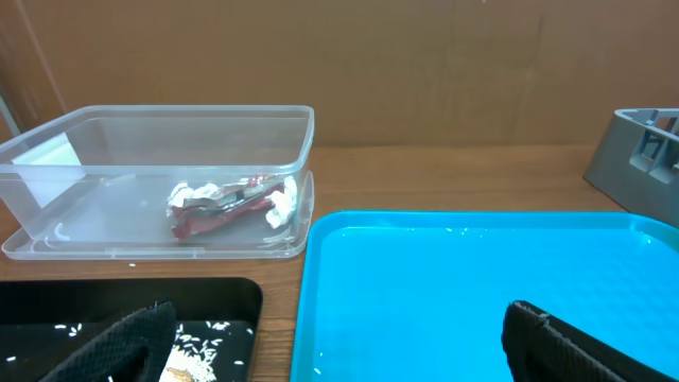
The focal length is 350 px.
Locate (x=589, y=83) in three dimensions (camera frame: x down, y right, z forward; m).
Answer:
(-0.183, 0.419, 0.573)

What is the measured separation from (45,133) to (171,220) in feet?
0.66

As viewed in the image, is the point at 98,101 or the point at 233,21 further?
the point at 98,101

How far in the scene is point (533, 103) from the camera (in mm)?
588

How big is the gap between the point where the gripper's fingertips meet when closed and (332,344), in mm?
195

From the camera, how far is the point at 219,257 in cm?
35.4

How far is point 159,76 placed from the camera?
1.806 ft

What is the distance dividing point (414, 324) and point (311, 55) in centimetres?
42.5

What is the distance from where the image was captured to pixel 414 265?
348 millimetres

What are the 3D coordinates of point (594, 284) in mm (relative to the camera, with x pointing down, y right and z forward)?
(89, 243, 326)

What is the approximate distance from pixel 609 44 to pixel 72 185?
2.483 ft

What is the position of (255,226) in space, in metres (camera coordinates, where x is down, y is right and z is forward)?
(0.036, -0.090, 0.364)

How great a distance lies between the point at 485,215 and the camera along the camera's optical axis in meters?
0.40

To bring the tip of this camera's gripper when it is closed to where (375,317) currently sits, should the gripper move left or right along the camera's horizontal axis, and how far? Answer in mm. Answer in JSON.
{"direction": "right", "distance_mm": 30}

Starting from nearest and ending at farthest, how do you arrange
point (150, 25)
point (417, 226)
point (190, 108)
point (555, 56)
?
point (417, 226) < point (190, 108) < point (150, 25) < point (555, 56)

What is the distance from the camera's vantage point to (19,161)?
363 millimetres

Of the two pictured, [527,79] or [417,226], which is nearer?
[417,226]

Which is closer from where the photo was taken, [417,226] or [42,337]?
[42,337]

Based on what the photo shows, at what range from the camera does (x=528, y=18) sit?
1.712ft

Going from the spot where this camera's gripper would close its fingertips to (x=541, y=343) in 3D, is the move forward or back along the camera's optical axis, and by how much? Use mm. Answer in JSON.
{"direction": "back", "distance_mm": 17}

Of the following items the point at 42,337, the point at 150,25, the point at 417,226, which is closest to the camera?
the point at 42,337

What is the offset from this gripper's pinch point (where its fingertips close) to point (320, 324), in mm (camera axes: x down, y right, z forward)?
(76, -15, 191)

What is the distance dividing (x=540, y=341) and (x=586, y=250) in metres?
0.36

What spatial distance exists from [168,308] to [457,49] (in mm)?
566

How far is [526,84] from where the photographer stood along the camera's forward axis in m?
0.57

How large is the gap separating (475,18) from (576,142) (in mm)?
305

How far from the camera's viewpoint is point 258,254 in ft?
1.16
